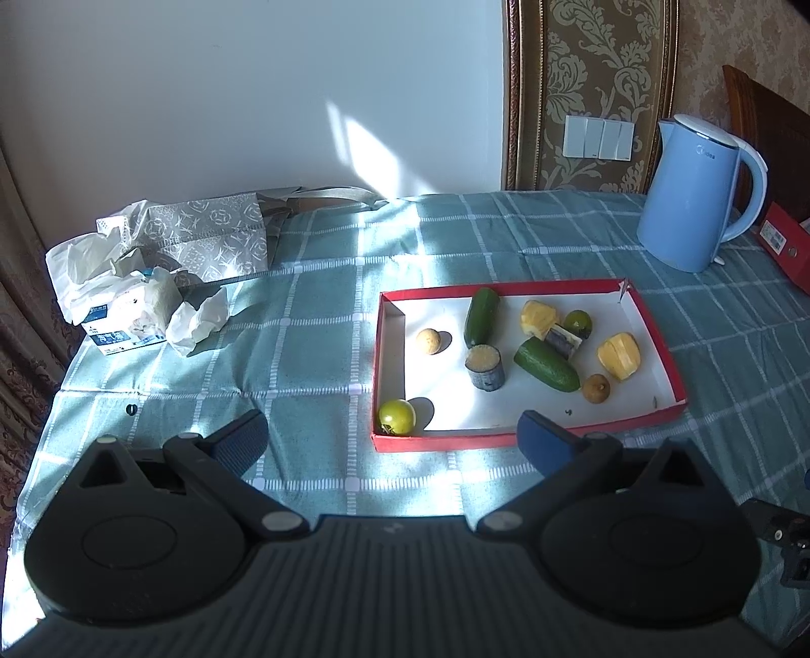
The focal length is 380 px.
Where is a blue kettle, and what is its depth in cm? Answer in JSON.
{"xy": [684, 224], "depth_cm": 43.6}
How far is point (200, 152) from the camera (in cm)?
68.6
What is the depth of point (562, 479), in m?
0.072
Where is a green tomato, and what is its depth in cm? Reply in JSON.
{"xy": [398, 414], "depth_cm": 31.8}
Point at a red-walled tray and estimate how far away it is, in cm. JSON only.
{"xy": [465, 416], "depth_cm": 34.4}
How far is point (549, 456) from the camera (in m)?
0.105
